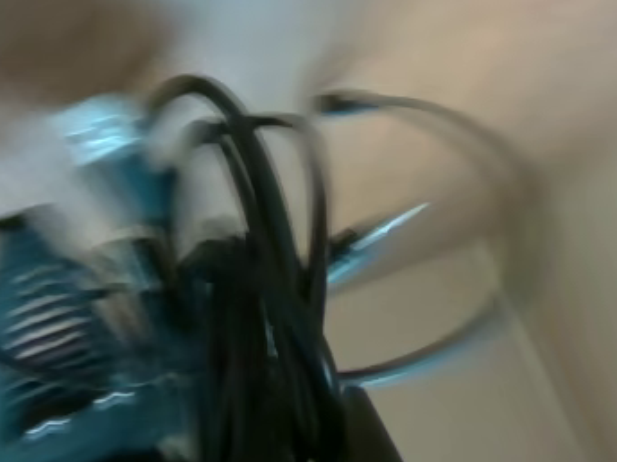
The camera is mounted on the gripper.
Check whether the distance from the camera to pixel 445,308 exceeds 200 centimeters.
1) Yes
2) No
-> 2
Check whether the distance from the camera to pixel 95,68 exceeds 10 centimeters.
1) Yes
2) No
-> 1
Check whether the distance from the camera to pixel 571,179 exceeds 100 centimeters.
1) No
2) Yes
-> 1
